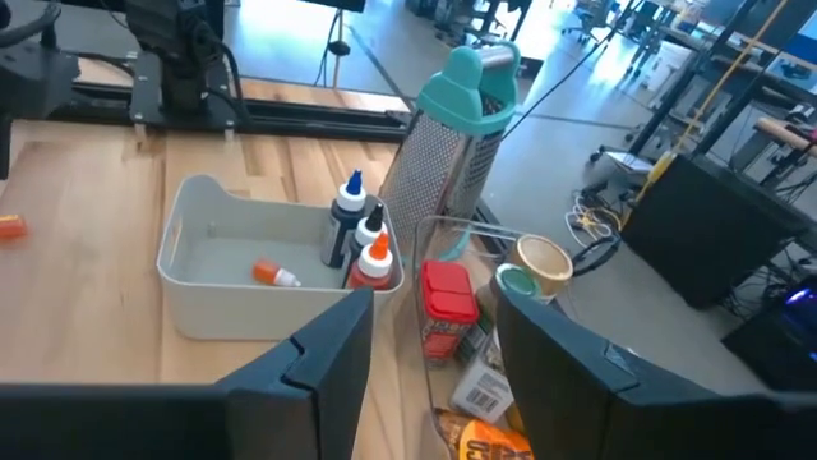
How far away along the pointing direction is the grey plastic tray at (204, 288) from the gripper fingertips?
6.7 inches
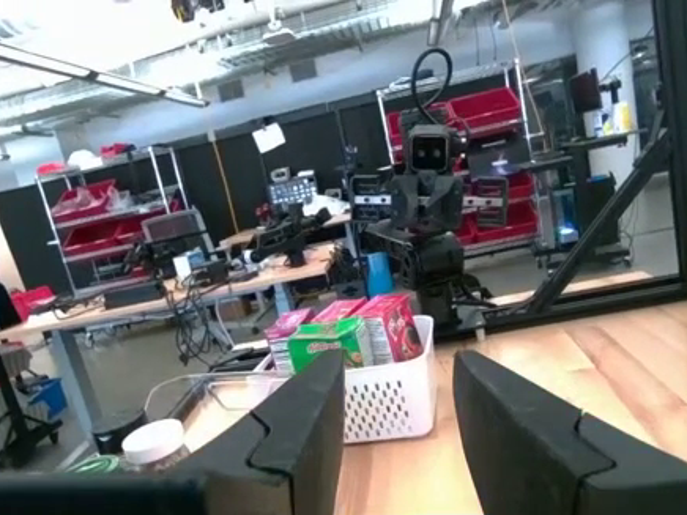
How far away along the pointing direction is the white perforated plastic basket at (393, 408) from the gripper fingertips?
13.3 inches
